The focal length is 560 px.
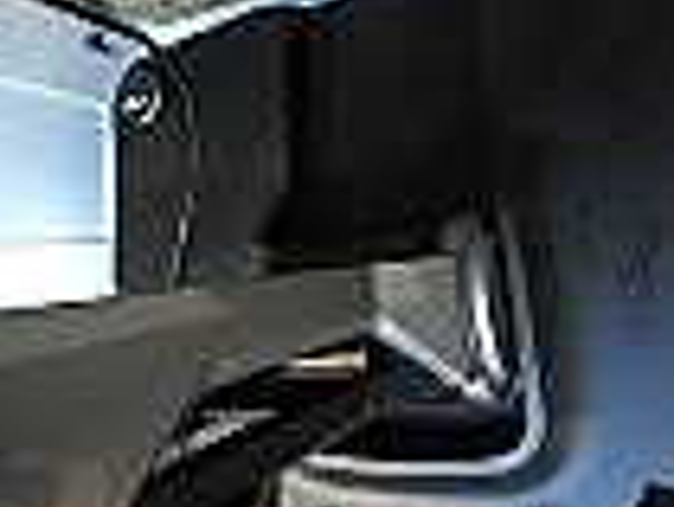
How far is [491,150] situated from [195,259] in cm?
29.6

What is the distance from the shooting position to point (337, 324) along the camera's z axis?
0.752ft

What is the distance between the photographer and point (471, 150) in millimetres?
455

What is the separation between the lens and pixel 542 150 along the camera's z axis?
40.0cm

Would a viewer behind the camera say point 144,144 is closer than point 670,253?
No

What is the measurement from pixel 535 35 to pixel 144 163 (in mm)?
407

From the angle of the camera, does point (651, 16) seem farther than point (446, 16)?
No

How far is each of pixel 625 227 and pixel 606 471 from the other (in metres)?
0.16

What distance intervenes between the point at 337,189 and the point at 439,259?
22.4cm

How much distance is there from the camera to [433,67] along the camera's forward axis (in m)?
0.49

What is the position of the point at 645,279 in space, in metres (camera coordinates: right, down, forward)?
(0.202, 0.017, 0.358)

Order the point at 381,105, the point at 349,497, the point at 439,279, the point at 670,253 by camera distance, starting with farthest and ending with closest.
the point at 381,105 → the point at 349,497 → the point at 670,253 → the point at 439,279

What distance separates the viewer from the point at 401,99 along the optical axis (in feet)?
1.63

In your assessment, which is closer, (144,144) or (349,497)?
(349,497)

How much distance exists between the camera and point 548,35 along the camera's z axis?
1.332 ft

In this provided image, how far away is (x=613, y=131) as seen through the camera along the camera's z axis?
0.38 meters

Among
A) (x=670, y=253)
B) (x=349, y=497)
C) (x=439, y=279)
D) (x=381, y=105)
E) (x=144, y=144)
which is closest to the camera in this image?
(x=439, y=279)

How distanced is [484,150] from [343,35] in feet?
0.65

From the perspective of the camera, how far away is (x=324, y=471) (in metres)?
0.45

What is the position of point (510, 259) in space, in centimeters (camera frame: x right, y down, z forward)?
(11.4, 0.4, 36.3)

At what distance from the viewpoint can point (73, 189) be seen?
73.0cm

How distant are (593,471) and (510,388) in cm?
7.8

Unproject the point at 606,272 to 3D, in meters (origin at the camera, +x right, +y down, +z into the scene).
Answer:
(0.182, 0.013, 0.370)
